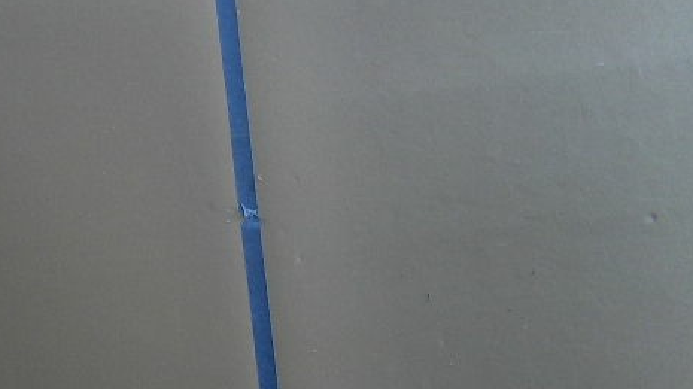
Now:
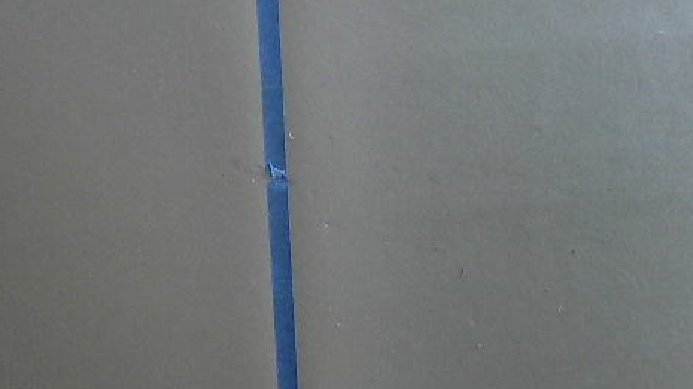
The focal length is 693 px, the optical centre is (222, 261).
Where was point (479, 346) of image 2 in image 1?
[449, 365]
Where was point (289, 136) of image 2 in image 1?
[259, 178]
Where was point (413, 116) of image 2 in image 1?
[373, 155]
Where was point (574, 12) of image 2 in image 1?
[516, 51]
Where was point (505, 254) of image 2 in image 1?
[468, 277]
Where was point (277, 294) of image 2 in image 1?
[256, 324]
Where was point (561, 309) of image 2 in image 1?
[525, 327]
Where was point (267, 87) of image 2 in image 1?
[236, 135]
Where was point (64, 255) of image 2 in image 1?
[58, 298]
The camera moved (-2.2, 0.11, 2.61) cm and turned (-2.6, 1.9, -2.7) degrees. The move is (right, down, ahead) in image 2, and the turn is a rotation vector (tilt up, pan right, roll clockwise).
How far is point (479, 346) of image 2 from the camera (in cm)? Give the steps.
Same point in image 1: (449, 365)
Lens distortion: small
Corrected for the turn = (449, 365) rotated by (2.6, -1.9, 2.7) degrees = (418, 342)
Parallax in x = 418 - 479 = -61 px
Pixels from centre = 418 - 222 = 196 px
Depth = (focal length · move right - pixels from centre · move ahead) / parallax = (693 · (-2.2) - 196 · 2.61) / (-61) = (-1524.6 - 511.56) / (-61) = -2036.16 / (-61) = 33.4 cm
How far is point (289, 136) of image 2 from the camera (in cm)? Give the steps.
Same point in image 1: (259, 178)
Lens distortion: small
Corrected for the turn = (259, 178) rotated by (2.6, -1.9, 2.7) degrees = (241, 147)
Parallax in x = 241 - 289 = -48 px
Pixels from centre = 241 - 222 = 19 px
Depth = (focal length · move right - pixels from centre · move ahead) / parallax = (693 · (-2.2) - 19 · 2.61) / (-48) = (-1524.6 - 49.59) / (-48) = -1574.19 / (-48) = 32.8 cm
